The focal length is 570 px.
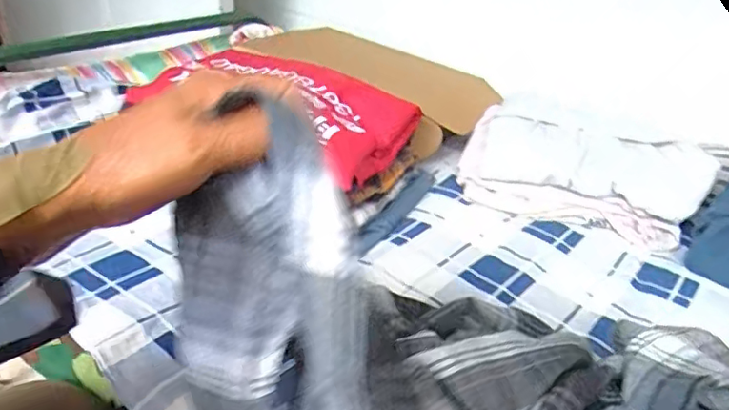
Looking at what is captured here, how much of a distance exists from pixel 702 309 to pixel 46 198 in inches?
27.60

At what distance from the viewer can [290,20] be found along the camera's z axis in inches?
61.56

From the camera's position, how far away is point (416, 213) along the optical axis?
2.608 ft

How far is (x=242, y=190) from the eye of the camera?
11.73 inches

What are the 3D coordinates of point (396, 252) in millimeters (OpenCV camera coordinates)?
(40, 58, 706)

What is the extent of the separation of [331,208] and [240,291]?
86 mm

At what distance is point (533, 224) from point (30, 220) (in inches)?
26.10

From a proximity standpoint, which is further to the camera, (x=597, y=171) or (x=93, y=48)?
(x=93, y=48)

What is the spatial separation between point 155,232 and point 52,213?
0.428 meters

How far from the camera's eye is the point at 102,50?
1.003 metres

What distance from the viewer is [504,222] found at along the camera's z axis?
0.790m

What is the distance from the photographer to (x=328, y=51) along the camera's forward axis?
1.168m

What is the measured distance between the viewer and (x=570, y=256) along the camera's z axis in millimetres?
754

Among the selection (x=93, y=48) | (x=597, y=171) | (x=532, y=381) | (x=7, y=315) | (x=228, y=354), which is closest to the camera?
(x=7, y=315)

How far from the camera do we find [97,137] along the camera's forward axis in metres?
0.275

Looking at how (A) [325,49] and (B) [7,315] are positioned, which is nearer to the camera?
(B) [7,315]

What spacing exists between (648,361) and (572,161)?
0.465 m

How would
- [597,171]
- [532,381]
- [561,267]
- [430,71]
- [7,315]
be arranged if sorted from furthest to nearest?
[430,71], [597,171], [561,267], [532,381], [7,315]

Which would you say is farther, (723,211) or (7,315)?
(723,211)

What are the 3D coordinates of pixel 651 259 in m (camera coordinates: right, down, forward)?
(0.385, 0.073, 0.769)

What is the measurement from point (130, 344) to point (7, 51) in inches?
24.07

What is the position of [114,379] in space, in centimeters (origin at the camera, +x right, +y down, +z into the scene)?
(-21.3, 14.9, 49.0)

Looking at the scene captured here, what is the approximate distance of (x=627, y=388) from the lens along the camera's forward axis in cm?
38.3
